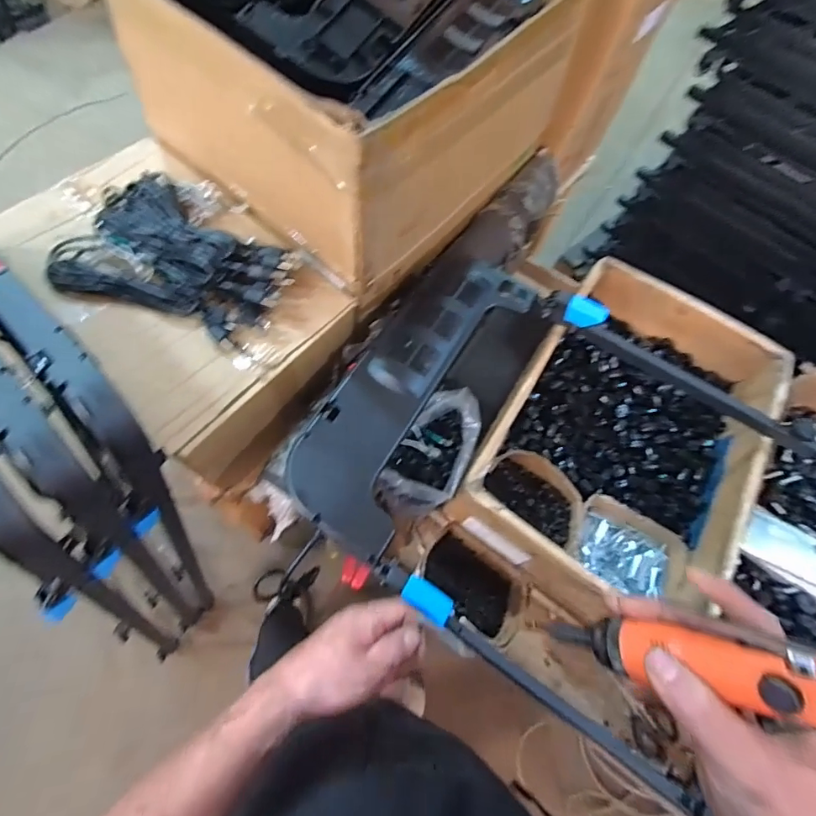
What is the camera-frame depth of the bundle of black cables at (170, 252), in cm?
72.6
